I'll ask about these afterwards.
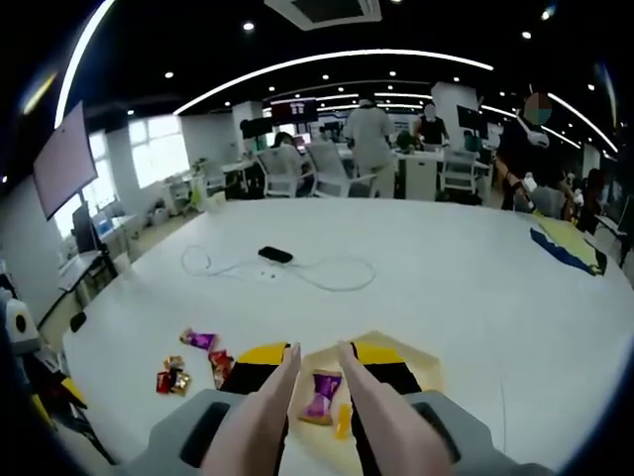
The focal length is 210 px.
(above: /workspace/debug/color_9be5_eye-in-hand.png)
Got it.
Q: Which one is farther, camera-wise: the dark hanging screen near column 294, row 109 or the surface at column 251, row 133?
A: That's the surface at column 251, row 133.
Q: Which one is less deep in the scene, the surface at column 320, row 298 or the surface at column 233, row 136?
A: It's the surface at column 320, row 298.
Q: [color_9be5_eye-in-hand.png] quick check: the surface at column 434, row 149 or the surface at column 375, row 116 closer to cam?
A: The surface at column 375, row 116, by the look of it.
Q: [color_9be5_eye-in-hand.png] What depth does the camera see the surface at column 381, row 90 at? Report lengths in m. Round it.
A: 4.5 metres, roughly.
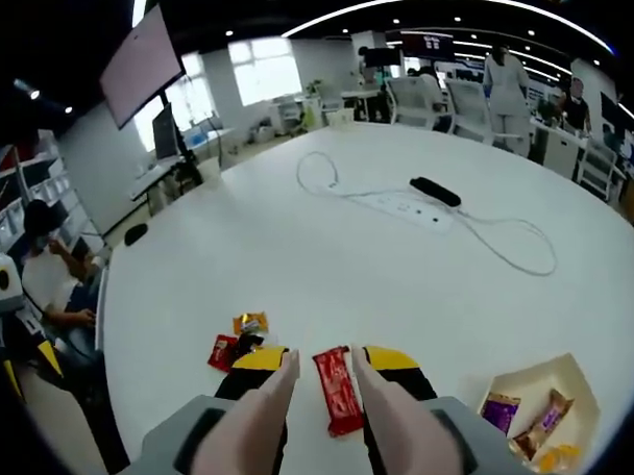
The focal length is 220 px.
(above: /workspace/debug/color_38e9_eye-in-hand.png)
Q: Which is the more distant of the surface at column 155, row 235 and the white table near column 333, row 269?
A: Farther: the surface at column 155, row 235
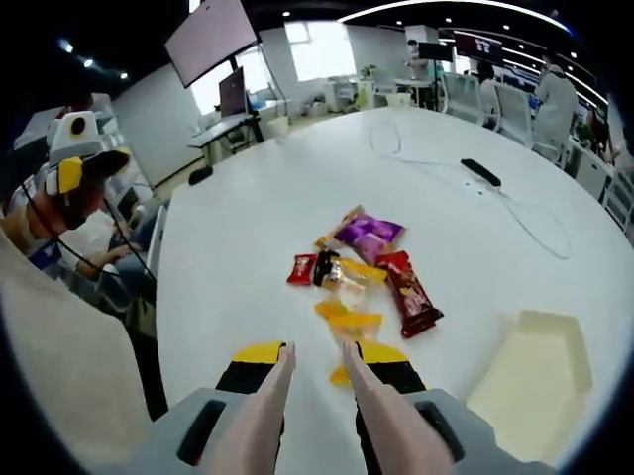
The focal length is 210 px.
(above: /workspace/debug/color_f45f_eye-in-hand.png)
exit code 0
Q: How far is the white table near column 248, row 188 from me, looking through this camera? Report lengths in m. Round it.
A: I'd estimate 0.5 metres.
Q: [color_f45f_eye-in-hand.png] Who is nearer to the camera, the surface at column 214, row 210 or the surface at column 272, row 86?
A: The surface at column 214, row 210, I think.
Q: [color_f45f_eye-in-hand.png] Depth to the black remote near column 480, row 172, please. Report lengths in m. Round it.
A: About 0.3 metres from the camera.
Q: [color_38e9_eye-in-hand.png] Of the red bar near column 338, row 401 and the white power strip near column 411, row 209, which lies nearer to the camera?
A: Closer: the red bar
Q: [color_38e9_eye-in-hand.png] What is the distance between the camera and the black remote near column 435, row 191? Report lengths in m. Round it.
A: Roughly 0.4 metres from the viewpoint.
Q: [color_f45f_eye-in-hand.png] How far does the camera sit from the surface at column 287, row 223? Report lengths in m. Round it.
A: It's about 0.3 metres away.
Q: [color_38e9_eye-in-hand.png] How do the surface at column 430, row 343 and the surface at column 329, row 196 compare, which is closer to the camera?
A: The surface at column 430, row 343, I think.
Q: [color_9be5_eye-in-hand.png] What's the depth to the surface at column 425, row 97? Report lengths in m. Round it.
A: It's about 4.2 metres away.
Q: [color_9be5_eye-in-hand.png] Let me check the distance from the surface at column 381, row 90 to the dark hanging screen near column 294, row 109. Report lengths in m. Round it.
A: 3.9 metres
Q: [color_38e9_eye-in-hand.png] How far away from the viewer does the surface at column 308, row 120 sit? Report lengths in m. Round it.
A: About 3.7 metres from the camera.
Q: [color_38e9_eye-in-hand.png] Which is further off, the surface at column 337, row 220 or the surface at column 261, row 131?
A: The surface at column 261, row 131 is more distant.
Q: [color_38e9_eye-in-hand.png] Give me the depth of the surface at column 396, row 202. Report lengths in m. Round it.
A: About 0.4 metres.
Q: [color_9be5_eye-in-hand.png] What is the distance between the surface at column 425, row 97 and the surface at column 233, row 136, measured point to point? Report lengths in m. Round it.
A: Roughly 5.8 metres.
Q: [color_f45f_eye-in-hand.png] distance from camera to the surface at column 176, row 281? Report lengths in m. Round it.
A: Estimated at 0.3 metres.
